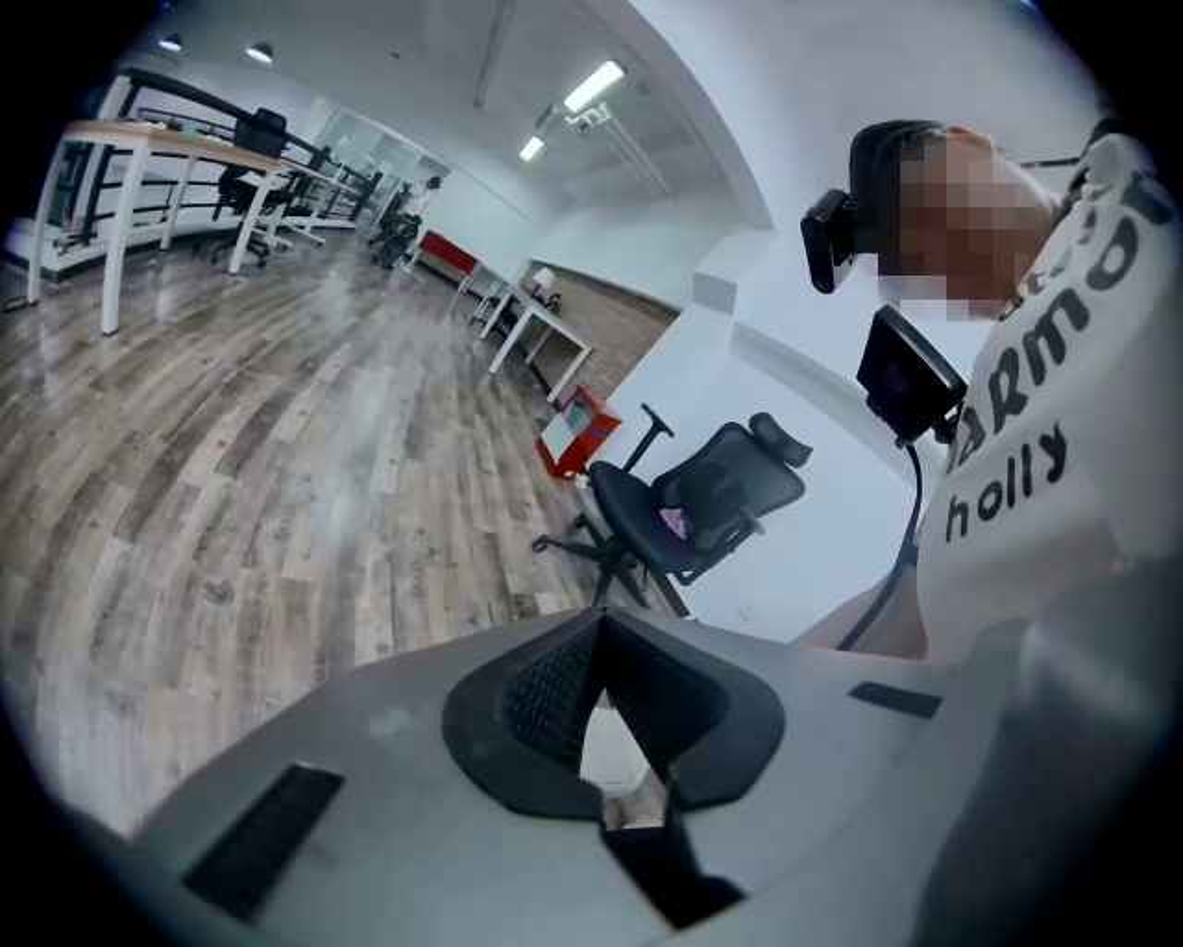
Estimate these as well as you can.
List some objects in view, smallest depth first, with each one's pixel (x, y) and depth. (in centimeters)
- black office chair: [697, 513]; 125.4 cm
- red box: [577, 431]; 166.2 cm
- white desk: [531, 309]; 222.2 cm

